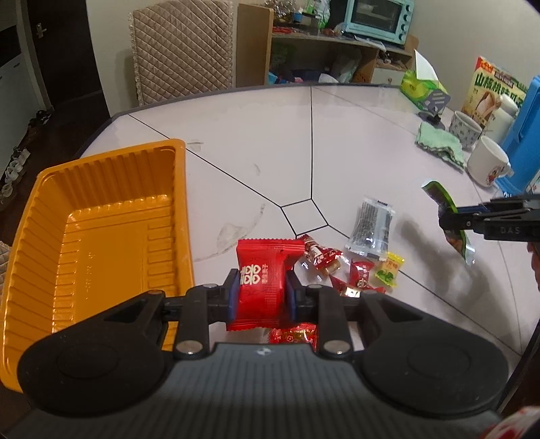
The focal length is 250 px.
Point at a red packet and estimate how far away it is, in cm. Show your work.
Location: (265, 261)
Endpoints: (260, 327), (271, 239)
Span in the image = sqrt((271 - 260)^2 + (327 - 239)^2) = 89 px
Physical span: about 5.4 cm
Distance from the camera = focal length * physical span / span in the image = 250 * 5.4 / 89 = 15.2 cm
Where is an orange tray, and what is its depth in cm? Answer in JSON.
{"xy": [102, 235], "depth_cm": 26.3}
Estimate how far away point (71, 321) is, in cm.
19.3
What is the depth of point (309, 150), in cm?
39.0
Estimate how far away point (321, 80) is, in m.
1.109
